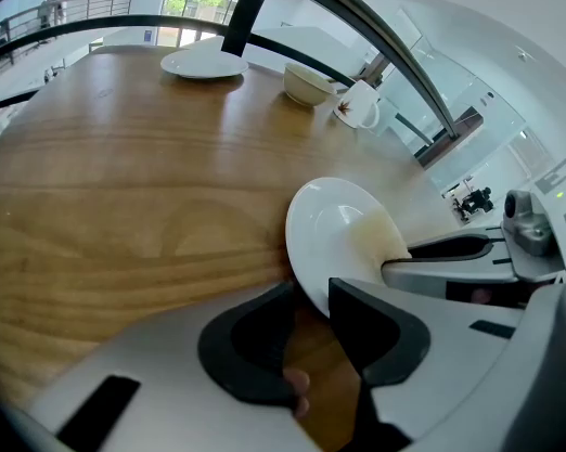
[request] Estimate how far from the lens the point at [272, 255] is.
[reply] 0.120 m.
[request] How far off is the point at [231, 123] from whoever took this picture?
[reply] 0.163 m.
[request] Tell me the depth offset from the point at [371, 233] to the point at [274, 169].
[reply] 0.025 m.
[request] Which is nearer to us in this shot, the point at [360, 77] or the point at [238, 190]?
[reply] The point at [238, 190].
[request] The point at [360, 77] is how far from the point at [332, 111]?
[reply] 2.179 m.
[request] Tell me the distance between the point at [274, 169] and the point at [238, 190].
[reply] 0.047 m.
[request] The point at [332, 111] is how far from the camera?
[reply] 0.308 m.
